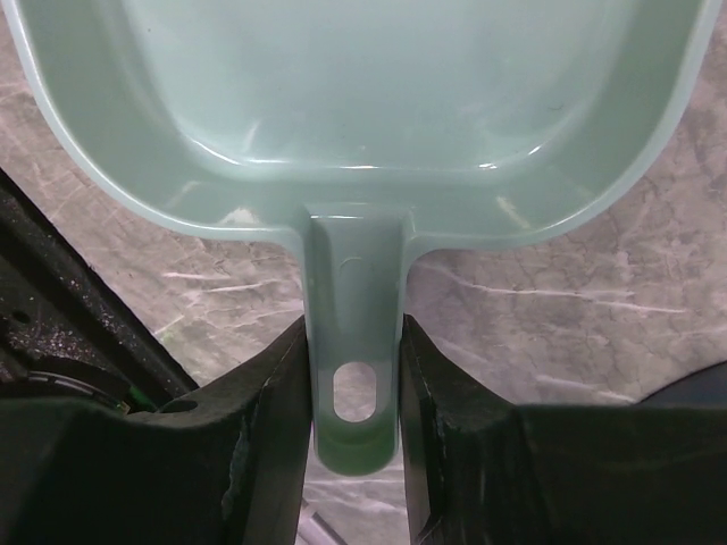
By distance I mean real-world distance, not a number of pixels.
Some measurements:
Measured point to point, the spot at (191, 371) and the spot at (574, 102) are 17 centimeters apart.
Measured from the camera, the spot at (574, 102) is 12 centimeters away.
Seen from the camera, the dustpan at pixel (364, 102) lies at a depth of 12 centimeters.
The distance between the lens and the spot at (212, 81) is 12 centimeters.
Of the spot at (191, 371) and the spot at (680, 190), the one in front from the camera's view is the spot at (680, 190).
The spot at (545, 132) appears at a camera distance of 12 centimeters.
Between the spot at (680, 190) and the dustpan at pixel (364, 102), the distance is 10 centimeters.
